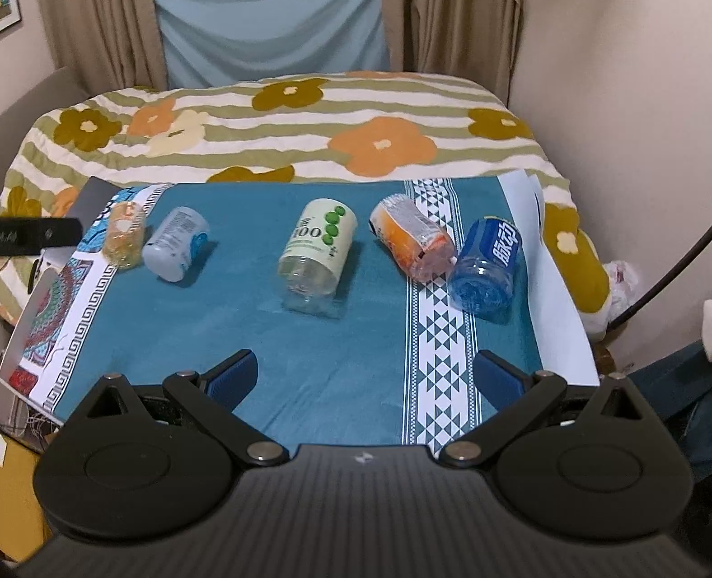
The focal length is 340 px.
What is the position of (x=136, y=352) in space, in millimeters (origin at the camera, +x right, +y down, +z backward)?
(-245, 73, -315)

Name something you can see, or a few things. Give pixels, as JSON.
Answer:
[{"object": "dark cable", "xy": [673, 273]}, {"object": "patterned mat", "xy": [64, 302]}]

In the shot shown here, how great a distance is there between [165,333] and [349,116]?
0.83 meters

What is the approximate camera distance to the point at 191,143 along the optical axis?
0.89m

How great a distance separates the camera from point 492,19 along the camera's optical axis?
3.171 ft

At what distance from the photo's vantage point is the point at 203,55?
123.5 cm

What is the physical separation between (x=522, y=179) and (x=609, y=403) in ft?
1.44

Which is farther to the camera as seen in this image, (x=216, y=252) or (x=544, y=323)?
(x=216, y=252)

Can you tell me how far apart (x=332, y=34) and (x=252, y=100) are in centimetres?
58.4

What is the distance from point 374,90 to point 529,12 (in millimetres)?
708

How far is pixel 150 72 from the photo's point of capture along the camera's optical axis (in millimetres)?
1186

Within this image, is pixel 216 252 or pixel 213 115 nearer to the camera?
pixel 216 252

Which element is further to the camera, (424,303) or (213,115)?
(213,115)

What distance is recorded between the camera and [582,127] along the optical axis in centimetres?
73.4

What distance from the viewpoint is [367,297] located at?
1.140 feet

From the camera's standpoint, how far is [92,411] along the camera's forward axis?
0.06 metres

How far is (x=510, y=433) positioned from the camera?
0.06 meters

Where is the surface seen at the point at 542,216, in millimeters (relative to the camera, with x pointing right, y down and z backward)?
(213, -81, -336)
